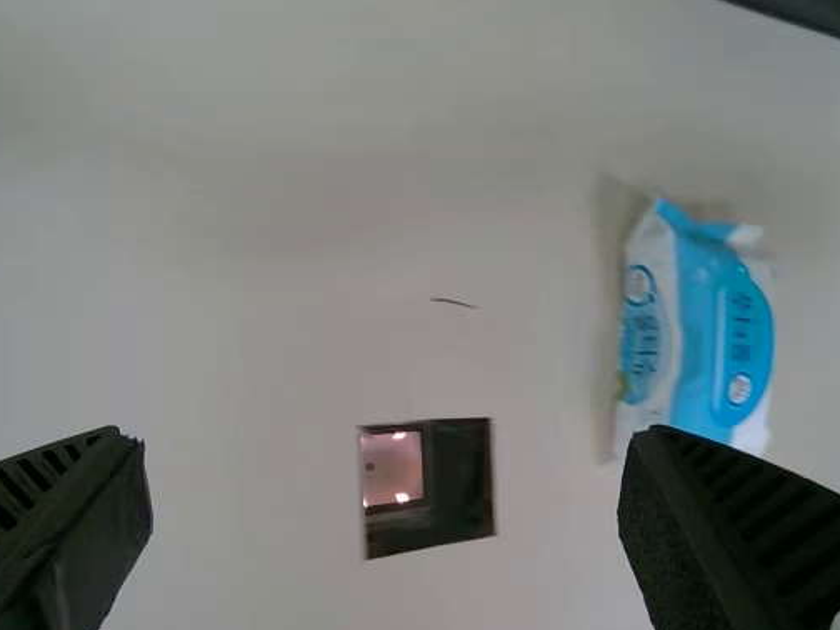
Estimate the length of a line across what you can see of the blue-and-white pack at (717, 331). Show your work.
True size: about 7.4 cm
Endpoints: (622, 327), (771, 334)
Size in pixels = sqrt((771 - 622)^2 + (334 - 327)^2) = 149 px
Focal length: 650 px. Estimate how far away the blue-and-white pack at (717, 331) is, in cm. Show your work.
Depth = focal length * true size / size in pixels = 650 * 7.4 / 149 = 32.3 cm
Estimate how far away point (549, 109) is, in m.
0.335
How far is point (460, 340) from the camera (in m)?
0.314
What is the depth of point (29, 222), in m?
0.233
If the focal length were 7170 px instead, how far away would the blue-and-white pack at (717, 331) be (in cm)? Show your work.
Depth = focal length * true size / size in pixels = 7170 * 7.4 / 149 = 356.1 cm
